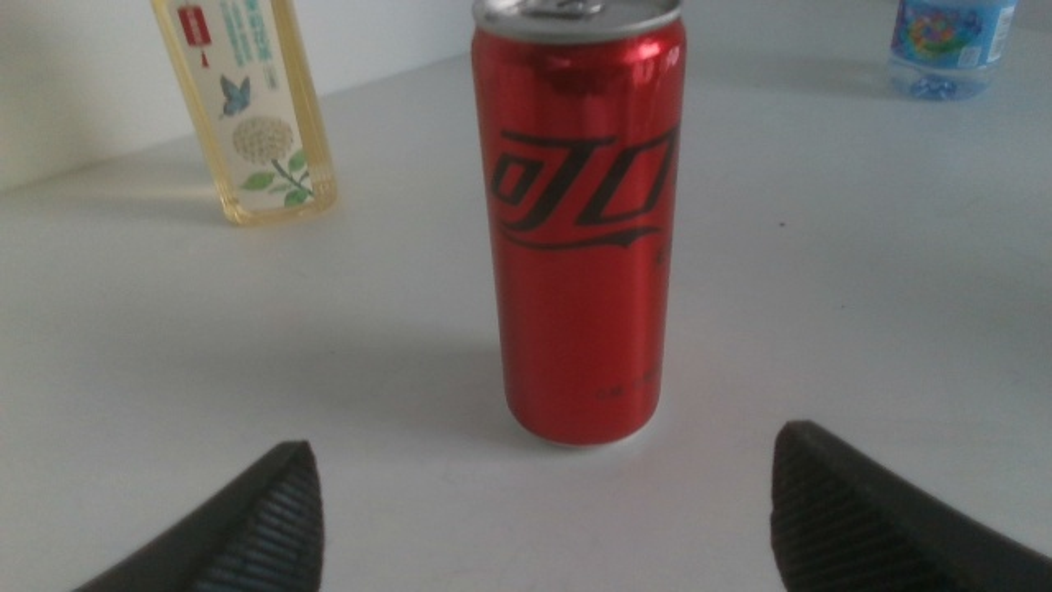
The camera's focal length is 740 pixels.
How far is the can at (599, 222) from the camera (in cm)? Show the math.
True span ≈ 5.3 cm
Endpoints: (490, 222), (671, 222)
Span in pixels = 671 - 490 = 181 px
Depth = focal length * true span / span in pixels = 740 * 5.3 / 181 = 21.7 cm
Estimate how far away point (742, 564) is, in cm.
21.9
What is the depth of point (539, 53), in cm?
17.4
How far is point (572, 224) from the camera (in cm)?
20.2
